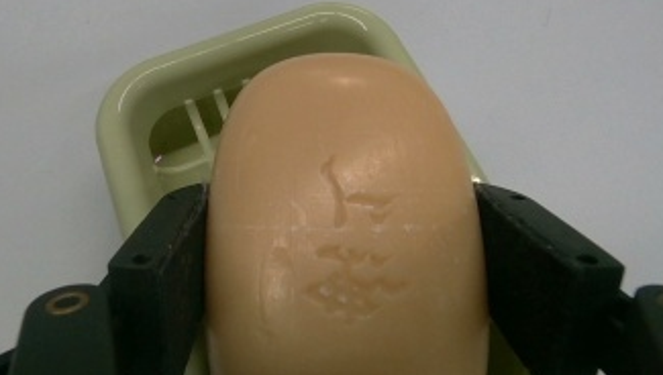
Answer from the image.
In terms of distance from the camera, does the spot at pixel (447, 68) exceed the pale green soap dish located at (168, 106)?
Yes.

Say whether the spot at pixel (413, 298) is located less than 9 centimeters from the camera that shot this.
Yes.

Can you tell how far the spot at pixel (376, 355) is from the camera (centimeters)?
Around 7.1 centimeters.

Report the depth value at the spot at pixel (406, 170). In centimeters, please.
Around 8.0 centimeters.

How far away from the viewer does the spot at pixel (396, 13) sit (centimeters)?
Around 16.6 centimeters.

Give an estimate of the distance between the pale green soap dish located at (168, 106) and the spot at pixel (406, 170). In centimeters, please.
Around 7.4 centimeters.

